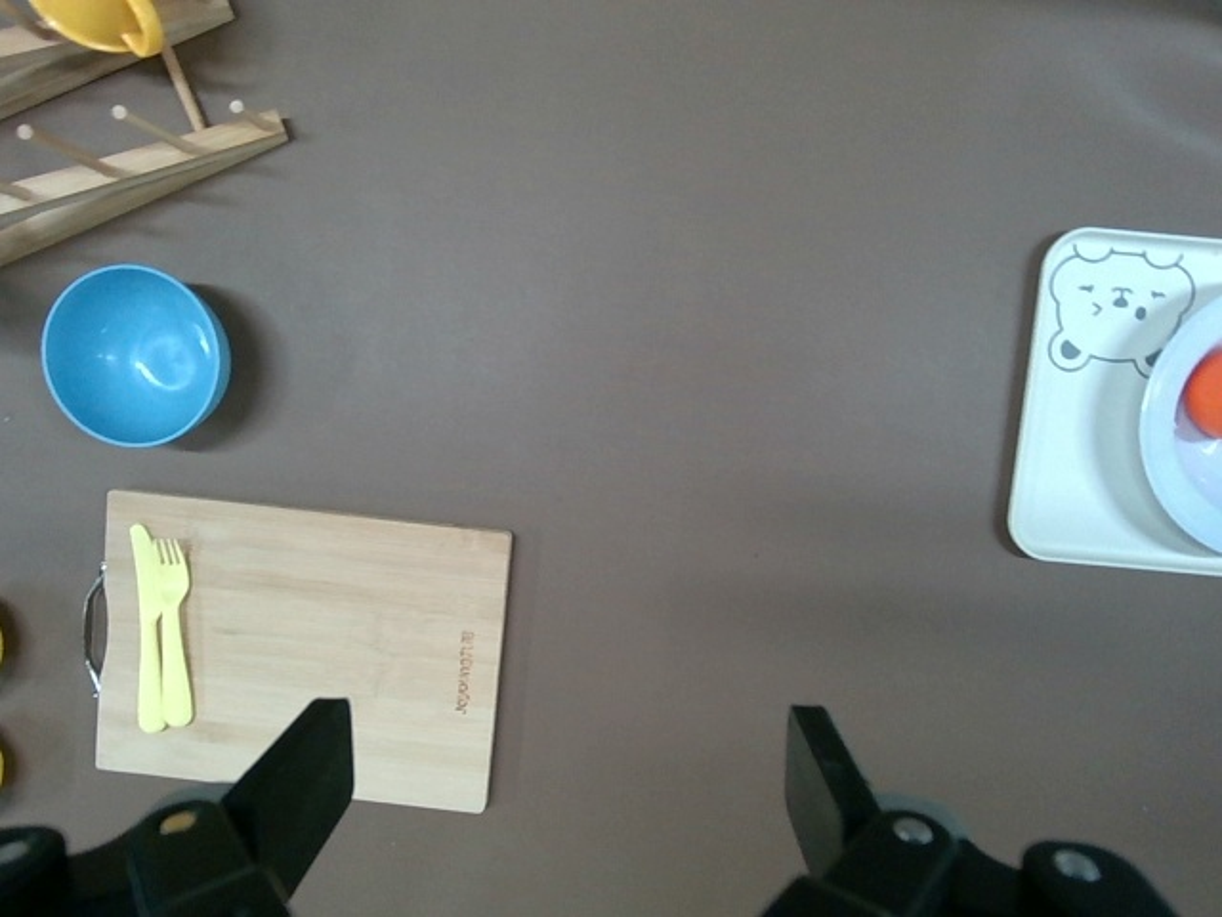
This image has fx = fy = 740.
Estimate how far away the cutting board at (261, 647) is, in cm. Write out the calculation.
Physical size ≈ 32.5 cm
Edge pixels: (107, 631), (498, 673)
Apparent size = √((498 - 107)² + (673 - 631)²) = 393 px
Depth = focal length × physical size / apparent size = 740 × 32.5 / 393 = 61.2 cm
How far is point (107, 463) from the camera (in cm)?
60.6
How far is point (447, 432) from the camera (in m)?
0.603
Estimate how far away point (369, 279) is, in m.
0.594
